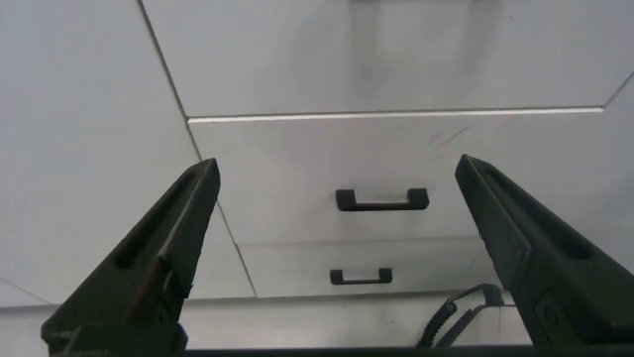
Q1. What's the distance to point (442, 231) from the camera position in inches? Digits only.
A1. 17.2

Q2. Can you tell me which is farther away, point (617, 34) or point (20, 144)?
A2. point (20, 144)

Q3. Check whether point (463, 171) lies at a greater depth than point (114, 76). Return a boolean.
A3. false

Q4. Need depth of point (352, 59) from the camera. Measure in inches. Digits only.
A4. 9.2

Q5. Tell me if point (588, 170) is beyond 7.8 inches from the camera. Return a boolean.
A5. true

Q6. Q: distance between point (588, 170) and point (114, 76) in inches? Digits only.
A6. 18.5

